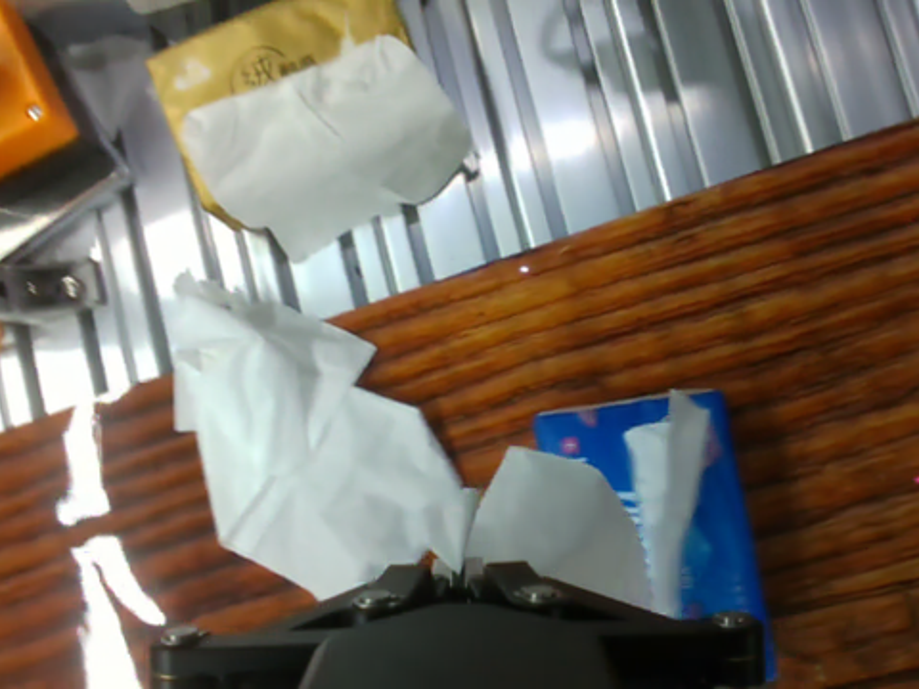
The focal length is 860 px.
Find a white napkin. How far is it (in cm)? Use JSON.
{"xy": [337, 144], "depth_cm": 43.8}
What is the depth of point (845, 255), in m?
0.465
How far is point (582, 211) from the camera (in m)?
0.482
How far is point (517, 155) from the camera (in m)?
0.488
